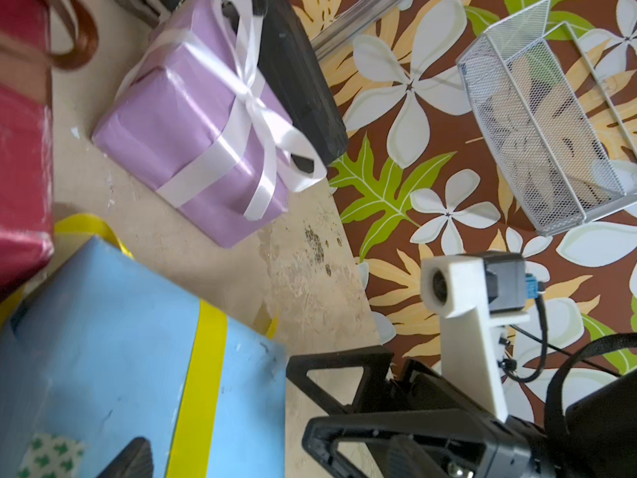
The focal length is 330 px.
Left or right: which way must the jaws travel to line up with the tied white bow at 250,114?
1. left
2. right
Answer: 1
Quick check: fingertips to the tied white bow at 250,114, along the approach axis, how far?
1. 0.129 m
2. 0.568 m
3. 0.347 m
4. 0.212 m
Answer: 4
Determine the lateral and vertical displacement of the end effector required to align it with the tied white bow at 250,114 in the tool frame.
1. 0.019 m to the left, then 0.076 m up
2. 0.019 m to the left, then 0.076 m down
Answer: 1
